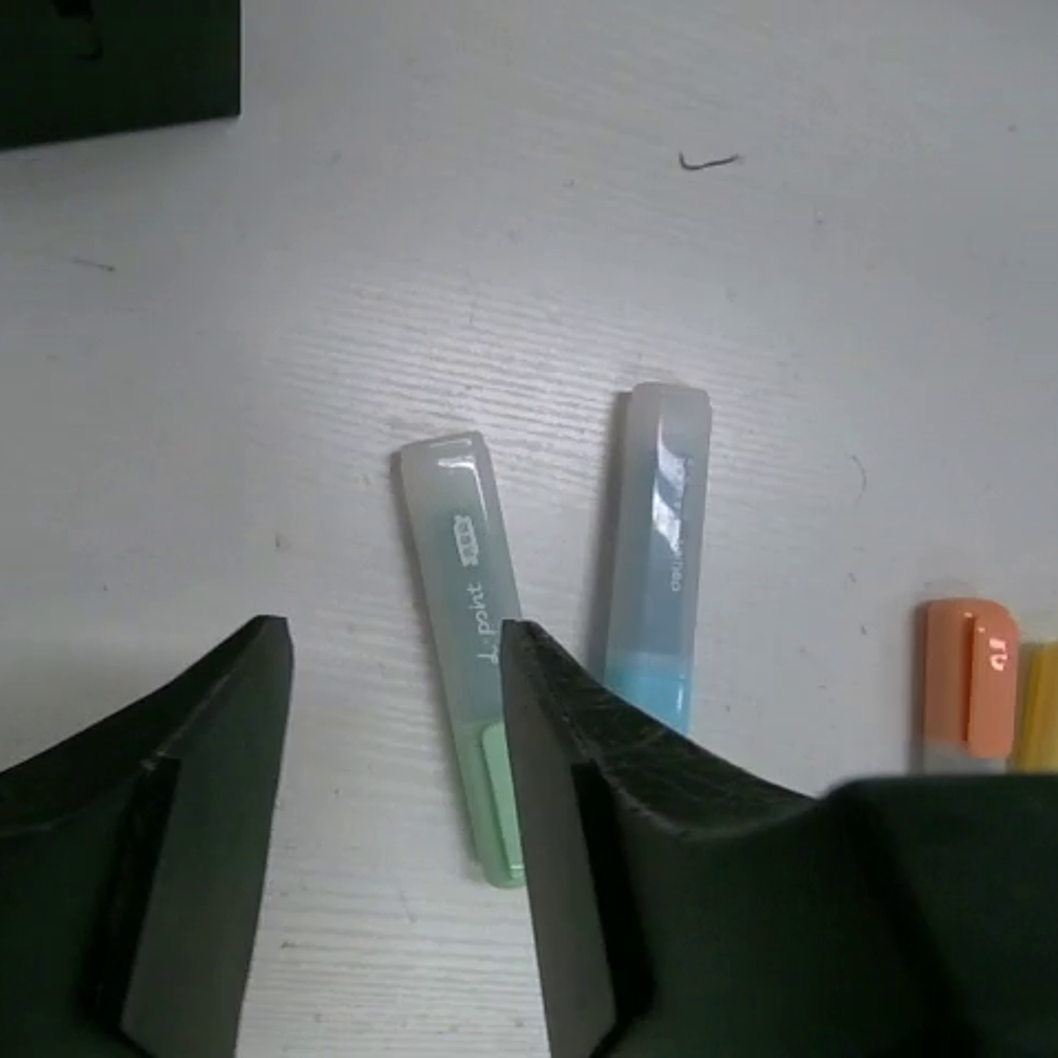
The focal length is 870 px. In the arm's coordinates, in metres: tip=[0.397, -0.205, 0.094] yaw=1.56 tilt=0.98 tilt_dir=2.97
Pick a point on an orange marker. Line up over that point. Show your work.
Orange marker: at (973, 633)
Going straight down, the gripper lands at: (339, 624)
Offset right in the picture ≈ 0.180 m
Offset up in the picture ≈ -0.005 m
Picture right, in the arm's axes = (cos(yaw), sin(yaw)) = (cos(1.56), sin(1.56)) = (0.011, 1.000)
Picture up, in the arm's axes = (-sin(yaw), cos(yaw)) = (-1.000, 0.011)
Move = offset right × picture right + offset up × picture up = 0.180 × (0.011, 1.000) + (-0.005) × (-1.000, 0.011) = (0.007, 0.180) m
Goal = tip + move = (0.397, -0.205) + (0.007, 0.180) = (0.404, -0.025) m
Length of the move = √(0.007² + 0.180²) = 0.180 m
Lined up to begin with (within 0.02 m)? 0.180 ≥ 0.02, so no
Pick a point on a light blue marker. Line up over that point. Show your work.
Light blue marker: at (668, 417)
Going straight down, the gripper lands at: (339, 624)
Offset right in the picture ≈ 0.085 m
Offset up in the picture ≈ 0.054 m
Picture right, in the arm's axes = (cos(yaw), sin(yaw)) = (cos(1.56), sin(1.56)) = (0.011, 1.000)
Picture up, in the arm's axes = (-sin(yaw), cos(yaw)) = (-1.000, 0.011)
Move = offset right × picture right + offset up × picture up = 0.085 × (0.011, 1.000) + 0.054 × (-1.000, 0.011) = (-0.053, 0.086) m
Goal = tip + move = (0.397, -0.205) + (-0.053, 0.086) = (0.344, -0.119) m
Length of the move = √((-0.053)² + 0.086²) = 0.101 m
Lined up to begin with (within 0.02 m)? 0.101 ≥ 0.02, so no
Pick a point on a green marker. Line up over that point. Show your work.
Green marker: at (448, 474)
Going straight down, the gripper lands at: (339, 624)
Offset right in the picture ≈ 0.027 m
Offset up in the picture ≈ 0.037 m
Picture right, in the arm's axes = (cos(yaw), sin(yaw)) = (cos(1.56), sin(1.56)) = (0.011, 1.000)
Picture up, in the arm's axes = (-sin(yaw), cos(yaw)) = (-1.000, 0.011)
Move = offset right × picture right + offset up × picture up = 0.027 × (0.011, 1.000) + 0.037 × (-1.000, 0.011) = (-0.037, 0.027) m
Goal = tip + move = (0.397, -0.205) + (-0.037, 0.027) = (0.360, -0.178) m
Length of the move = √((-0.037)² + 0.027²) = 0.046 m
Lined up to begin with (within 0.02 m)? 0.046 ≥ 0.02, so no
